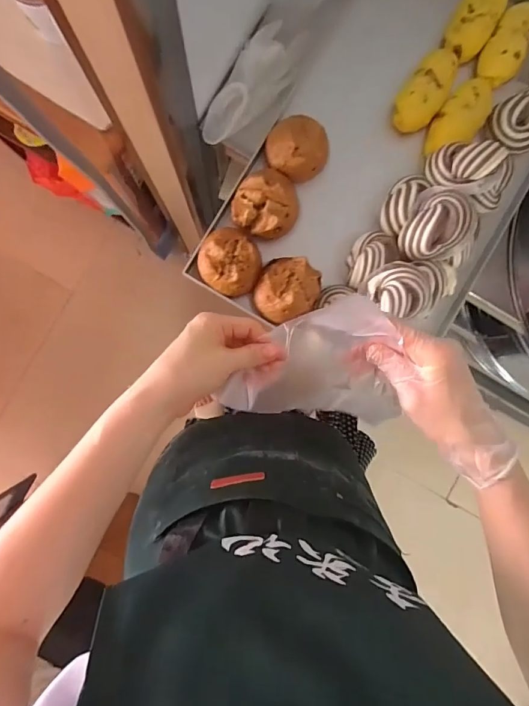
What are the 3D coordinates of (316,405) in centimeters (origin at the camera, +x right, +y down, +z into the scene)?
(5.7, 5.7, 45.5)

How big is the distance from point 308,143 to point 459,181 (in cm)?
20.3

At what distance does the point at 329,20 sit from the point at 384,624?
2.418 feet

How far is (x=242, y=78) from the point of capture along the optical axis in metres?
0.558

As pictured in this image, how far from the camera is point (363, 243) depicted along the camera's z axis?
570mm

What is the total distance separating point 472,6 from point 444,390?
22.95 inches

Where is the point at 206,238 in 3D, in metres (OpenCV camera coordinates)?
(-0.076, -0.150, 0.536)

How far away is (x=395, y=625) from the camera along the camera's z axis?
259mm

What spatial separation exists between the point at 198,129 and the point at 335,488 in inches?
20.58

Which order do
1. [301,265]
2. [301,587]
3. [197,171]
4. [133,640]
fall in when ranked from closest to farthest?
[133,640]
[301,587]
[301,265]
[197,171]

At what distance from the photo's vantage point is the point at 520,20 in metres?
0.566

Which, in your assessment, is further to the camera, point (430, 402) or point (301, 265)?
point (301, 265)

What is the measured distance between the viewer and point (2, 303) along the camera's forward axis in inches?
51.67

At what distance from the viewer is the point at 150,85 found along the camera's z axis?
0.436 meters

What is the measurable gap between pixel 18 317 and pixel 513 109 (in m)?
1.394

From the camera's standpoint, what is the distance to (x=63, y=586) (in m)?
0.324

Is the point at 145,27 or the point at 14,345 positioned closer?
the point at 145,27

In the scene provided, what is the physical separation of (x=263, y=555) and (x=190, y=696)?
9.4cm

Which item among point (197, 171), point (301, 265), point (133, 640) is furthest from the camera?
point (197, 171)

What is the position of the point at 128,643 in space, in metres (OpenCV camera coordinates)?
(-0.074, 0.157, 0.228)

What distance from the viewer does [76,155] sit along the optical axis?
500 millimetres

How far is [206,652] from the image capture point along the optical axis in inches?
9.06

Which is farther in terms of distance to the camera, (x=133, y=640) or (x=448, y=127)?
(x=448, y=127)
